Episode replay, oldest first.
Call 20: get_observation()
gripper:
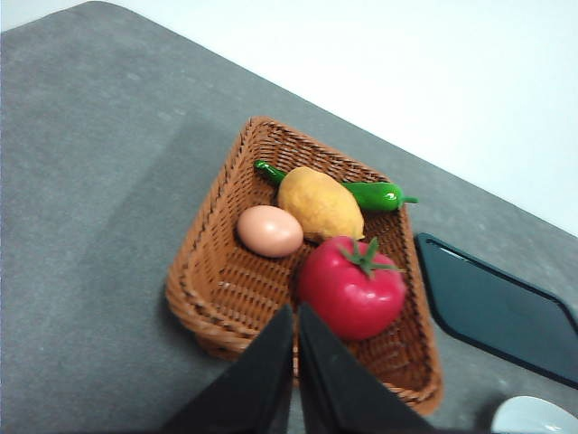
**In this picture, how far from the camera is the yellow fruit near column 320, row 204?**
37.2 cm

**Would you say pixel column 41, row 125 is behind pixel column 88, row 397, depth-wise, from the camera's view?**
Yep

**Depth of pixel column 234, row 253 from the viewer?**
34.8 cm

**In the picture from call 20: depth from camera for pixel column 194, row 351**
27.9 cm

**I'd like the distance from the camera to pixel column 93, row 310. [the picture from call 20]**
26.7 cm

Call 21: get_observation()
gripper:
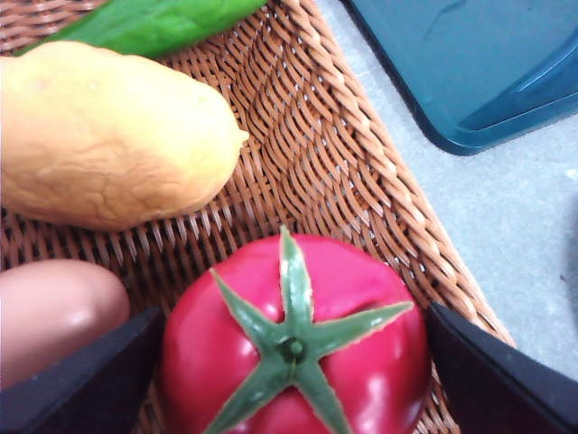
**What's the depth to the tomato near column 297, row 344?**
10.4 cm

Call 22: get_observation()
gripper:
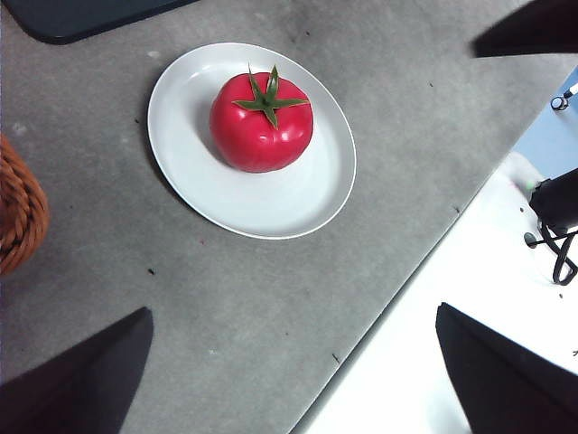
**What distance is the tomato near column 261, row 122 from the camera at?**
30.3 cm

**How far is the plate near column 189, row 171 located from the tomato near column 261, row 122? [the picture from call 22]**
7.2 cm

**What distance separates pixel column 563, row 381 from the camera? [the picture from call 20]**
46.2 cm

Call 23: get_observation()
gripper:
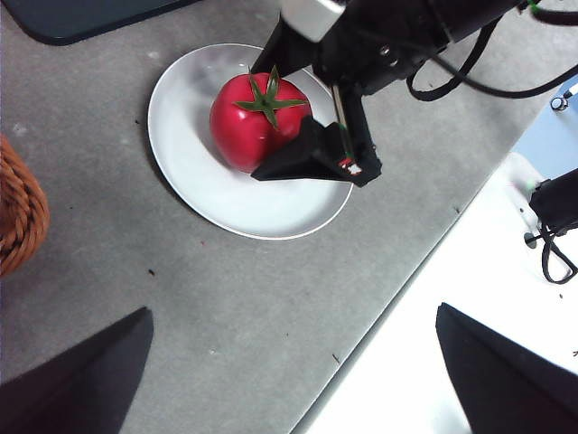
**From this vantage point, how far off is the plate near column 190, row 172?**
32.7 cm

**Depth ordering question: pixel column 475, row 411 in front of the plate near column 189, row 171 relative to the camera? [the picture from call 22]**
Yep

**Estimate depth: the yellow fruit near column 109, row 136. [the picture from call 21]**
13.0 cm

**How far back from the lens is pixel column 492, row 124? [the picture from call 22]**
52.8 cm

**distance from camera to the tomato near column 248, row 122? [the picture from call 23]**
30.1 cm

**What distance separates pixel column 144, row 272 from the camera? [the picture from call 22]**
29.3 cm

